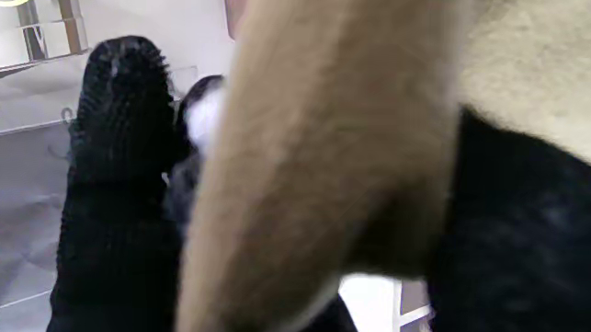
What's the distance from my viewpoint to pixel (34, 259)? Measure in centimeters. Roughly 47.9 centimeters
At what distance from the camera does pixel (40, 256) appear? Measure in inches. Roughly 19.0 inches
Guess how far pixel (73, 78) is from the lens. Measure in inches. Roughly 18.1 inches
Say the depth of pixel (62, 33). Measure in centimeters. Roughly 44.6 centimeters
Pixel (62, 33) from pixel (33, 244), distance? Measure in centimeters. Roughly 21.3 centimeters
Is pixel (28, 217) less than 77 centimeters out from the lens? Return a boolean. True
